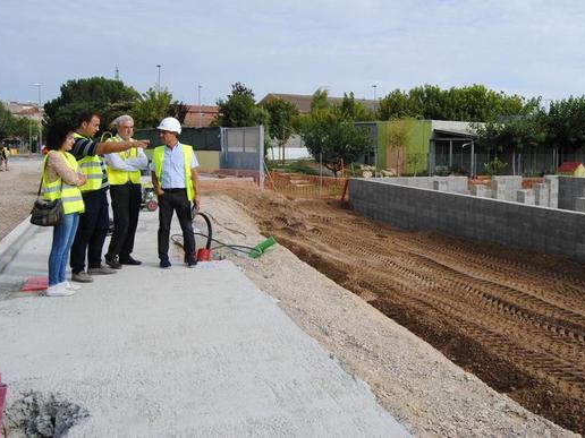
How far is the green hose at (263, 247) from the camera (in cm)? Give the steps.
Edge pixels: (250, 256), (274, 238)
Actual size ~ 42.3 cm
Size in the image = sqrt((274 - 250)**2 + (256 - 238)**2) = 30 px
Focal length ~ 700 px
Depth = focal length * actual size / size in the image = 700 * 42.3 / 30 = 987.0 cm
